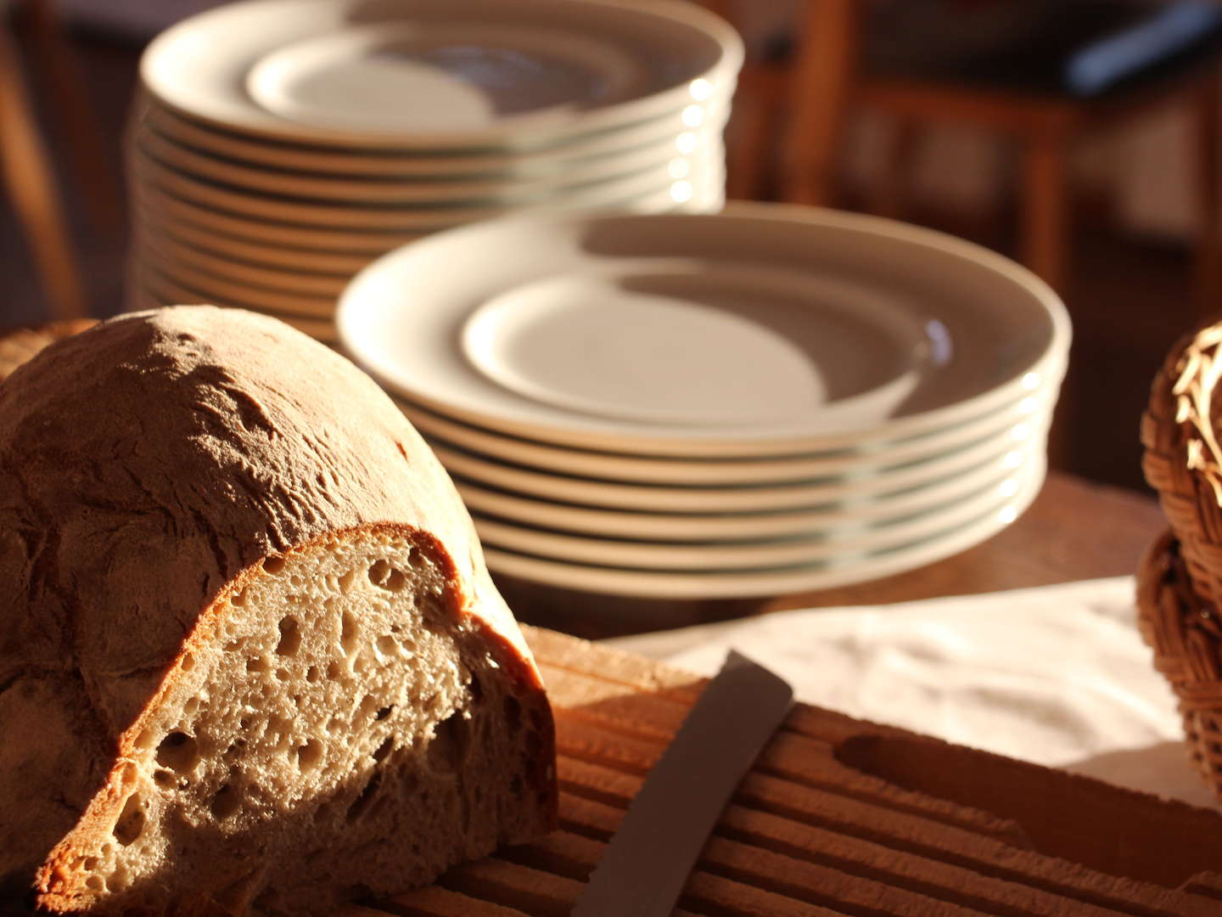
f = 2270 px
the spot at pixel (x=769, y=510) depth (from camera) (centimetres)	71.3
the white plate near (x=705, y=331) depth (from camera) (centimetres)	82.4
the spot at pixel (x=220, y=760) depth (from camera) (centimetres)	60.7
the spot at pixel (x=390, y=772) depth (from camera) (centimetres)	63.5
the spot at pixel (x=963, y=632) depth (from camera) (centimetres)	76.9
d(the spot at pixel (x=390, y=772), the white plate near (x=705, y=331)) (centimetres)	25.1
dist the spot at pixel (x=963, y=632) to the spot at pixel (x=769, y=510) (centimetres)	9.9
